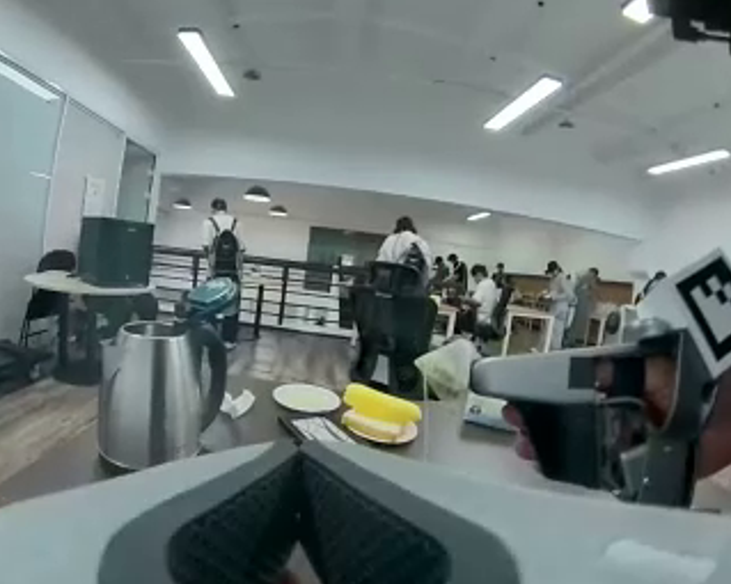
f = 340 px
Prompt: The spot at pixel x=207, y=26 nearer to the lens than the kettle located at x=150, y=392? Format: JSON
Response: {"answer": false}

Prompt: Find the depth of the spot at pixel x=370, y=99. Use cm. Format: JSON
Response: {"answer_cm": 456.2}

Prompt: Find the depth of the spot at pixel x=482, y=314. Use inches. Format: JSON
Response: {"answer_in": 166.8}

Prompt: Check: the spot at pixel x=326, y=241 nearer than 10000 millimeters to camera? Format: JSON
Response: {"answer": true}

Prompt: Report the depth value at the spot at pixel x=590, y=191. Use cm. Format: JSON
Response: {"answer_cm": 509.7}

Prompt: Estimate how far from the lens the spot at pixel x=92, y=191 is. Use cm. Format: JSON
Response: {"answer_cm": 281.6}

